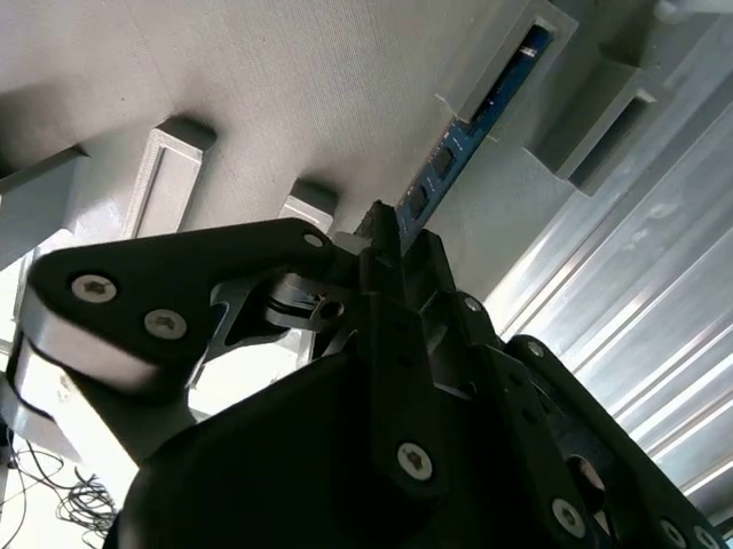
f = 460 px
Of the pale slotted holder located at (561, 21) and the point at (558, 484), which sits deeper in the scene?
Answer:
It would be the pale slotted holder located at (561, 21).
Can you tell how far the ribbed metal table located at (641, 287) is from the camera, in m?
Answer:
Depth: 0.192 m.
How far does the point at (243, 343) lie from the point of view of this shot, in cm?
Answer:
10.8 cm from the camera.
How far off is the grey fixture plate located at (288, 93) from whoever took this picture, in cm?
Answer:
The depth is 14.7 cm.
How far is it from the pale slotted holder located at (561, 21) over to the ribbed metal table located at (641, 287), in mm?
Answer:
It comes to 125 mm.
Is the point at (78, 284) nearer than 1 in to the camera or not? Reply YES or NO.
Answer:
NO
